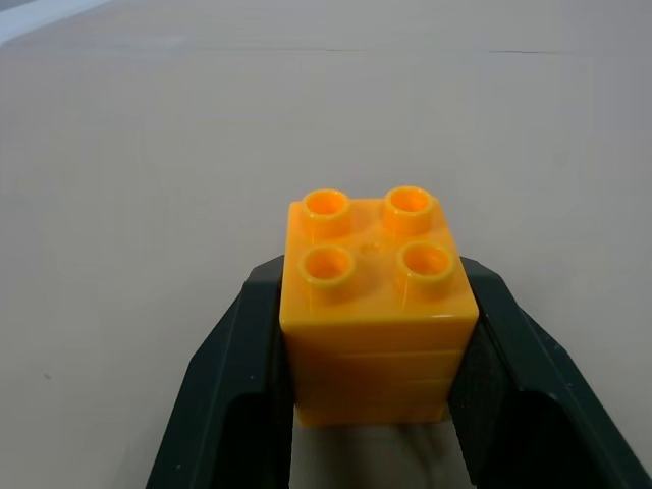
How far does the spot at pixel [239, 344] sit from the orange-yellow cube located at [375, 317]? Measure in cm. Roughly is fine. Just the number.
2
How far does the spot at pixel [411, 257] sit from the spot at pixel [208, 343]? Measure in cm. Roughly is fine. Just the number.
4
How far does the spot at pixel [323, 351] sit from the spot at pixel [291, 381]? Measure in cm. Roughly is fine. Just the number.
1
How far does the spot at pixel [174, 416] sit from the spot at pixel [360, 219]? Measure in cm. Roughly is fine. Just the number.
5
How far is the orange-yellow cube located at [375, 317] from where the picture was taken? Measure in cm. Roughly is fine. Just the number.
6
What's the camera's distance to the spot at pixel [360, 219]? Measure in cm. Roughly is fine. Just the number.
8
